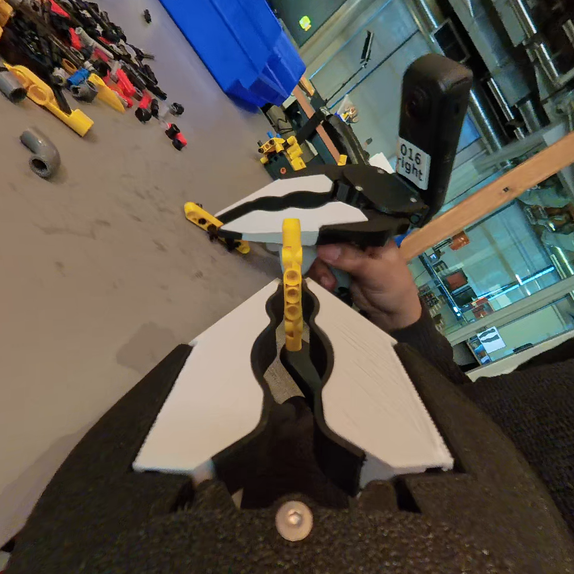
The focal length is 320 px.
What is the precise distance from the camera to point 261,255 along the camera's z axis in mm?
268

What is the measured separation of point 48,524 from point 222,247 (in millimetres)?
182

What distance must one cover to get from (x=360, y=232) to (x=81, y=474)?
0.198 meters

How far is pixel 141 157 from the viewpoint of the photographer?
0.205 metres

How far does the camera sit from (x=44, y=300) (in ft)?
0.351

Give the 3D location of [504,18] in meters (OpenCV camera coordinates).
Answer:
(2.416, -2.937, 3.787)

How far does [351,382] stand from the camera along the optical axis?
8.0 centimetres

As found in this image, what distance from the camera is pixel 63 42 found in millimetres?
198

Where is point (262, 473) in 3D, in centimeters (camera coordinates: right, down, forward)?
(-1.3, 9.9, 16.4)

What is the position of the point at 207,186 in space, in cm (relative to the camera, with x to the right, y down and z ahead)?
(-6.0, -7.5, 25.7)

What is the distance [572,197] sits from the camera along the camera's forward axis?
3520 mm

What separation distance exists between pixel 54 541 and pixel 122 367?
6.9 cm

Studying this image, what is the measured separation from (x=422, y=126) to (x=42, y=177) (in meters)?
0.224

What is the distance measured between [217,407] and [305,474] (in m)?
0.132

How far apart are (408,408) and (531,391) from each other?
215 mm

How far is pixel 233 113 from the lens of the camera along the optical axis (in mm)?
446

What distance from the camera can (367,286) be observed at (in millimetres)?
281

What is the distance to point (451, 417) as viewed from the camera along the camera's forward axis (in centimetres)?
7.0
